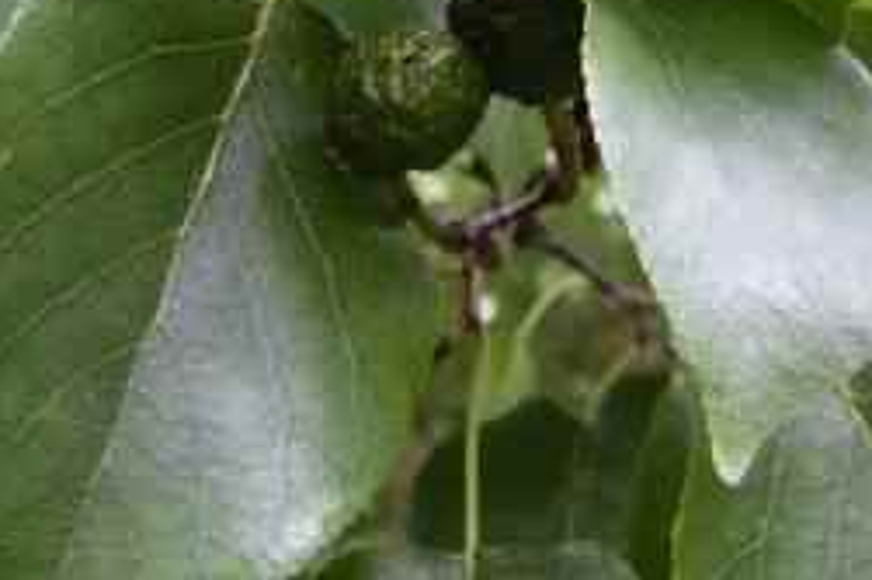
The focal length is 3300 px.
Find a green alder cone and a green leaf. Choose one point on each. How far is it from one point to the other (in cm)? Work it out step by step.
Green alder cone: pixel (404, 102), depth ≈ 40.4 cm
Green leaf: pixel (755, 185), depth ≈ 38.8 cm
Difference across the image ≈ 4.3 cm
Depth difference = 40.4 - 38.8 = 1.6 cm
Total distance = sqrt(difference across the image^2 + depth difference^2) = sqrt(4.3^2 + 1.6^2) = 4.6 cm
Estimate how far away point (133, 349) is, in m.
0.401
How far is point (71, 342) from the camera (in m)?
0.400
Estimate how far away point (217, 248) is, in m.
0.411
